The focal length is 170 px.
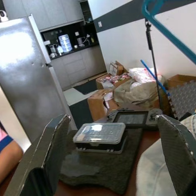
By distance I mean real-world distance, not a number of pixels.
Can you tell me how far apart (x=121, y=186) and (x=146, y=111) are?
0.917 ft

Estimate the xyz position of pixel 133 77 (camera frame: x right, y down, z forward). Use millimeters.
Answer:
(372, -215, 1749)

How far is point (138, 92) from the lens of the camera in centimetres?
159.5

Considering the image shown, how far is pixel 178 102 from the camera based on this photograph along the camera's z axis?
121.1cm

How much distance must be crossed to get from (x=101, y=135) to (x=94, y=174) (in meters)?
0.105

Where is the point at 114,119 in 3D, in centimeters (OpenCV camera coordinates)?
(5.7, 7.4, 58.9)

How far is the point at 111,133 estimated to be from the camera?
1.543 feet

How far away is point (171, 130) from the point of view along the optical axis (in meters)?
0.090

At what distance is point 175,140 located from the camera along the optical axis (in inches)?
3.33

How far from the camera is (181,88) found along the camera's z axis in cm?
120.6

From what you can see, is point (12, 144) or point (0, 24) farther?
point (0, 24)

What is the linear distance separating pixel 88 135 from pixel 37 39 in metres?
1.382

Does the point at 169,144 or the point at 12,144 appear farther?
the point at 12,144

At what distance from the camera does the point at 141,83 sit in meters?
1.646

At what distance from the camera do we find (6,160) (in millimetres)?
560

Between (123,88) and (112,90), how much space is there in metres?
0.153

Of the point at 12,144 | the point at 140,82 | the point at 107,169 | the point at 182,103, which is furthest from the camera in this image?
the point at 140,82
